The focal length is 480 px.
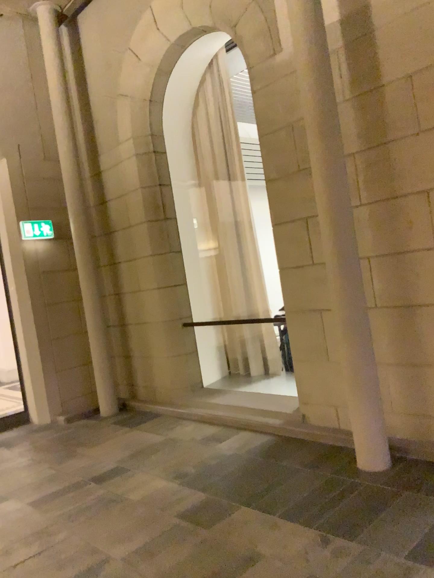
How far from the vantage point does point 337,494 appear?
2867 millimetres

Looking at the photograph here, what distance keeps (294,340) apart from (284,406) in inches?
27.9

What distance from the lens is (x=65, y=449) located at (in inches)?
174

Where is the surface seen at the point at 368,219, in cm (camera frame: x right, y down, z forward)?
(113, -47, 357)

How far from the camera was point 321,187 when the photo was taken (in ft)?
10.3

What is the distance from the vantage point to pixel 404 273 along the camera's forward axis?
11.2 feet

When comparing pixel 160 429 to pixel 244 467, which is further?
pixel 160 429

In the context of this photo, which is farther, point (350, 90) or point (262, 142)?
point (262, 142)

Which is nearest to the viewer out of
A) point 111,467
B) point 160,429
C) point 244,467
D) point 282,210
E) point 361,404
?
point 361,404

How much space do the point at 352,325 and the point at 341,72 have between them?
187 centimetres

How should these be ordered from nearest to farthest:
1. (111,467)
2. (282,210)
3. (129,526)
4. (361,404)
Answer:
1. (129,526)
2. (361,404)
3. (111,467)
4. (282,210)

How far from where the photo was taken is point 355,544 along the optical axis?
2361 mm

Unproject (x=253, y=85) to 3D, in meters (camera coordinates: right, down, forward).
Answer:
(0.32, -1.72, 4.20)

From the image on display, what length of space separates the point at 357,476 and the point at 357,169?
83.8 inches

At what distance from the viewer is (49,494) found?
351cm

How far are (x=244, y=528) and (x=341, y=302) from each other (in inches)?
56.7

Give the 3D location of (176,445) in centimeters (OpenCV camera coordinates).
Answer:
(-34, 140, 416)

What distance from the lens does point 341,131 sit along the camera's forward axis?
127 inches

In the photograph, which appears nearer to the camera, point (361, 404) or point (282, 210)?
point (361, 404)

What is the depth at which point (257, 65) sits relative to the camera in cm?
414

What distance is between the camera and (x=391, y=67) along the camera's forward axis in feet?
10.8

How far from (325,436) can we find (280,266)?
57.5 inches

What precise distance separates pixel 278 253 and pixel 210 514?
2.21 metres
